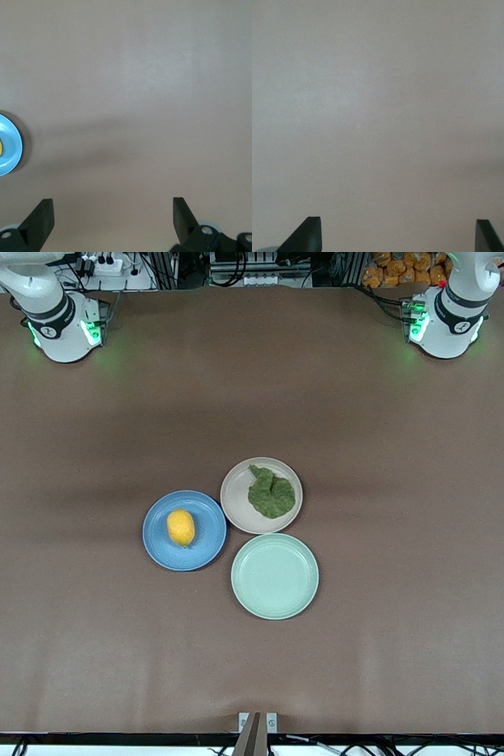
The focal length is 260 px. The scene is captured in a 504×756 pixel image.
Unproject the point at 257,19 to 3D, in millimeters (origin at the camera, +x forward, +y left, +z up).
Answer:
(666, 279, 249)

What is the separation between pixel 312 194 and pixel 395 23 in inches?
18.37

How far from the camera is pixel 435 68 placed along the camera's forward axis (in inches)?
24.28

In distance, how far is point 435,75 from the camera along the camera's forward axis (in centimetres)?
61.8

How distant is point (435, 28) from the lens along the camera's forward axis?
610mm

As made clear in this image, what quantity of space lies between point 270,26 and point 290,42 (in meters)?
0.058

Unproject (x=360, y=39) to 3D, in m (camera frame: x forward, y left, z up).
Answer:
(0.636, 0.040, 0.204)

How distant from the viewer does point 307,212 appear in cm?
68.8

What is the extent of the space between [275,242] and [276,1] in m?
0.592

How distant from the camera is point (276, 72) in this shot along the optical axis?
670mm

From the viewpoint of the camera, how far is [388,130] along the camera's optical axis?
643mm

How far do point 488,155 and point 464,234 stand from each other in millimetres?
210

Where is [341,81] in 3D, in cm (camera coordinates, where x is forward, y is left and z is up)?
(65.0, 8.6, 10.7)

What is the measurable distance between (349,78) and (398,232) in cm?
40.2

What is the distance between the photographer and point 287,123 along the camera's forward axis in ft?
2.217

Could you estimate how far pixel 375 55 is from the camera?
0.634m

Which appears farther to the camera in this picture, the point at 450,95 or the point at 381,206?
the point at 381,206

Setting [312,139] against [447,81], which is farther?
[312,139]

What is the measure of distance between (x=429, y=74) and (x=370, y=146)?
0.225 metres

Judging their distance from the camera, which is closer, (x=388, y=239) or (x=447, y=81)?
(x=447, y=81)

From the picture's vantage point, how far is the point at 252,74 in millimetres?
678
